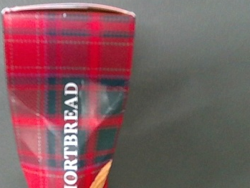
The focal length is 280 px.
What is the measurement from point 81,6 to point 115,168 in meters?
0.12

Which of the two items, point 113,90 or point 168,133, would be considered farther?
point 168,133

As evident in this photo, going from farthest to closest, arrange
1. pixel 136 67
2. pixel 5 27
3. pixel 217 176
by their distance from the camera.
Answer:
pixel 217 176 → pixel 136 67 → pixel 5 27

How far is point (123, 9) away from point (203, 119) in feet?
0.32

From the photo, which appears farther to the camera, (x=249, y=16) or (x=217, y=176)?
(x=217, y=176)

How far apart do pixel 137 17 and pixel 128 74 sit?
0.353 ft

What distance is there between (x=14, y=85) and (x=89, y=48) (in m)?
0.03

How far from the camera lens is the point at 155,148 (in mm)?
213

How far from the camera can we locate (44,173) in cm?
9.2

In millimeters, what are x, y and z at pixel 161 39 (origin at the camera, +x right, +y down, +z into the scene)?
(24, -38, 197)

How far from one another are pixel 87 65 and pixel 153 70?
0.12m

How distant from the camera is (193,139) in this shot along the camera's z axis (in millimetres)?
216

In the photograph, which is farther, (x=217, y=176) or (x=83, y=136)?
(x=217, y=176)

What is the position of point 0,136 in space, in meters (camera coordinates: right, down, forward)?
(-0.091, 0.031, 0.193)

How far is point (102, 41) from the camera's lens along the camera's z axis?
89mm

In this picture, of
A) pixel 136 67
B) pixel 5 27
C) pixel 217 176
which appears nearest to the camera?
pixel 5 27

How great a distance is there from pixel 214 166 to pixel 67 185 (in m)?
0.16

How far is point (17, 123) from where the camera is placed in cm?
9.0

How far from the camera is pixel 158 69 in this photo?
0.20 m

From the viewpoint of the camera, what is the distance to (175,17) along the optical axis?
196 mm

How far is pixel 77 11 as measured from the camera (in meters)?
0.09

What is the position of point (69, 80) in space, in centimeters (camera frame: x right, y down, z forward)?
(-1.8, -0.4, 8.9)

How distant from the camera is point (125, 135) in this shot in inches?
8.16
